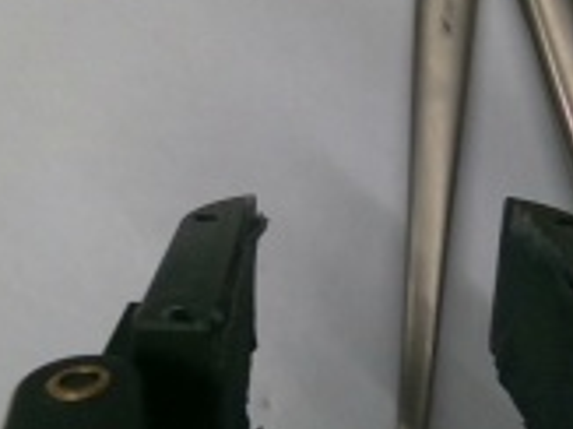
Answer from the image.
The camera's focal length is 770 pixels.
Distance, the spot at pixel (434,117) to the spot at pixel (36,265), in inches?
3 in
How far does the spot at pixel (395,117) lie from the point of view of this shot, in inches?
6 in
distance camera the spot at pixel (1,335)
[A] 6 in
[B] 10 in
A
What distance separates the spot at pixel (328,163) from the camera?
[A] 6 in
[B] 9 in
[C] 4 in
A
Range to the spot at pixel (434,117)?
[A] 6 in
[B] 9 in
A
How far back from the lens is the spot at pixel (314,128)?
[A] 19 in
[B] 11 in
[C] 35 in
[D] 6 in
D
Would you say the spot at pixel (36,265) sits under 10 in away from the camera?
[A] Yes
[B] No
A
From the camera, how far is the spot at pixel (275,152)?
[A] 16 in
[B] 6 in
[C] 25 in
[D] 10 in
B
